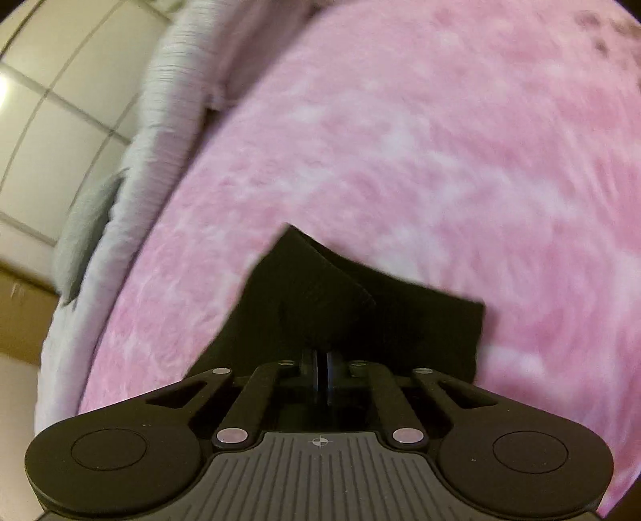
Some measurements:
<question>which of the spot at pixel column 232, row 213 and the spot at pixel column 470, row 339 does the camera see from farther away</question>
<answer>The spot at pixel column 232, row 213 is the farther one.</answer>
<question>How far does the spot at pixel column 93, row 236 lie from the point of view of this shot (centimetres)?</question>
<answer>60.3 centimeters.</answer>
<question>The spot at pixel column 405, row 311 from the spot at pixel column 470, row 339, distance (centimetres)?</question>
<answer>About 3.8 centimeters apart.</answer>
<question>Tell me the distance from the camera to the spot at pixel column 154, row 333. (in centimetres)</question>
<answer>Roughly 41.5 centimeters.</answer>
<question>Is the spot at pixel column 418, row 62 or is the spot at pixel column 405, row 311 the farther one from the camera?</question>
<answer>It would be the spot at pixel column 418, row 62.</answer>
<question>The spot at pixel column 154, row 333 and the spot at pixel column 232, row 213: distance (centimetres)?</question>
<answer>Just about 23.2 centimeters.</answer>
